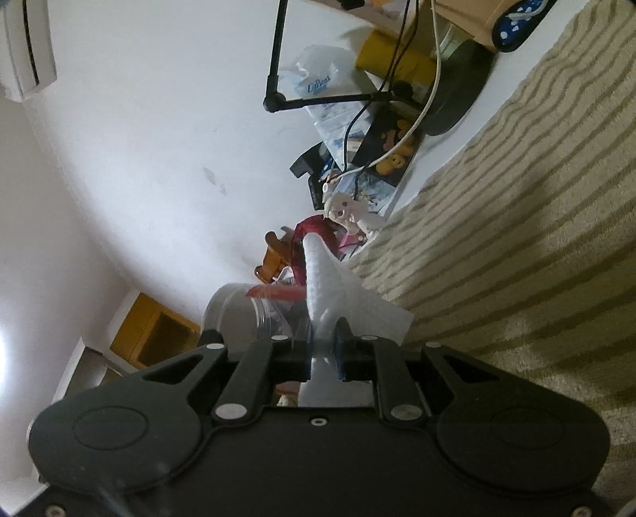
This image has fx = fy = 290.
What is the depth value of the stand at <272, 85>? Answer in metres.
0.392
In this photo, does the cloth at <517, 239> lie less than 0.1m from the point the shot was taken from?
No.
Need to know how much deeper point <78, 183> is than point <321, 160>. Answer in metres.
0.747
What's the distance to the white tissue at <330, 294> from the camera position? Answer in metres.
0.129
Distance of point <413, 144> from the lens? Answer in metres.
0.432
Distance from camera: which is greater, point <132, 267> or point <368, 127>?
point <132, 267>
the depth at point <462, 444>? Answer in metres.
0.043
Tell me how far into the scene point <513, 331> sits, measured from the camera. Answer in metres.
0.111
